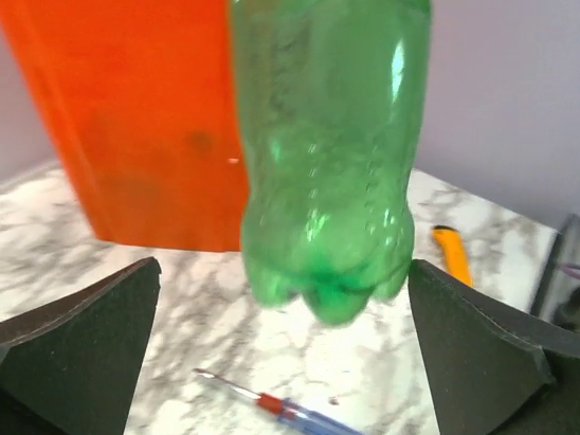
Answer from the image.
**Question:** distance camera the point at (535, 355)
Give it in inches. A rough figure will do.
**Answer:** 3 in

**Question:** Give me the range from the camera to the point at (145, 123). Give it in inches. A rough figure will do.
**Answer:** 17 in

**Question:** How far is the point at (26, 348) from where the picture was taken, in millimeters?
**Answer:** 78 mm

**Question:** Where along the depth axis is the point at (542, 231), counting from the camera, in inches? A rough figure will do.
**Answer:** 25 in

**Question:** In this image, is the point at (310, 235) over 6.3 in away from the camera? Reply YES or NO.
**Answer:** NO

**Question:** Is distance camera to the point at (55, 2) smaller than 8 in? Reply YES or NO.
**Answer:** NO

